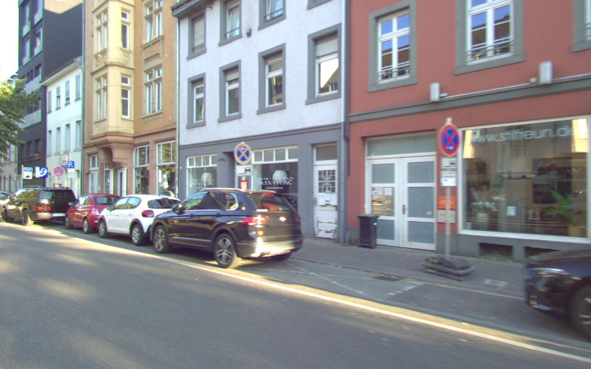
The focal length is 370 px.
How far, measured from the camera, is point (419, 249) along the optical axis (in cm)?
995

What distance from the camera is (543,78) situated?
7.69 meters

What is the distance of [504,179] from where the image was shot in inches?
408

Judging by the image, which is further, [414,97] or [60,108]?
[60,108]

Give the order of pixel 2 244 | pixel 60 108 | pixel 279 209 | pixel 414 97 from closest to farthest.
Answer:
pixel 279 209 < pixel 414 97 < pixel 2 244 < pixel 60 108

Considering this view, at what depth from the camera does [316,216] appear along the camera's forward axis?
1210 cm

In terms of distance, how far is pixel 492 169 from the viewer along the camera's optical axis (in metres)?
11.3

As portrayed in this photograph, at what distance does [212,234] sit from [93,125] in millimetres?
20459

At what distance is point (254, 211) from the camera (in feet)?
24.6

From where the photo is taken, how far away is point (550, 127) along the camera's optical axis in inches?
366

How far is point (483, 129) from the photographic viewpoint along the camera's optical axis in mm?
9525

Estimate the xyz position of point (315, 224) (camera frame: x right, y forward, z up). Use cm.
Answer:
(62, 1165, -120)

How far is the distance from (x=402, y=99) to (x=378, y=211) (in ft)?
10.3

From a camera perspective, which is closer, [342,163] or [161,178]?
[342,163]

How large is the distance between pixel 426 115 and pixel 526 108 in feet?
7.10

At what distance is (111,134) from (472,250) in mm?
17924

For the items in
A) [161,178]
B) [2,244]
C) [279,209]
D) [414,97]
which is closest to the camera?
[279,209]

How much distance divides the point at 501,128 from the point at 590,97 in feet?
6.80

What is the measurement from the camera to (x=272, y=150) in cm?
1328

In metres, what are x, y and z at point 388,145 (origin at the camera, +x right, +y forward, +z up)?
(2.63, 10.62, 1.07)

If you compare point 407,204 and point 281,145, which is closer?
point 407,204

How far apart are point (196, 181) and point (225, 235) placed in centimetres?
1055

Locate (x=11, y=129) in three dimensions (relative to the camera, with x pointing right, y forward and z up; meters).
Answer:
(-19.17, 24.86, 3.59)
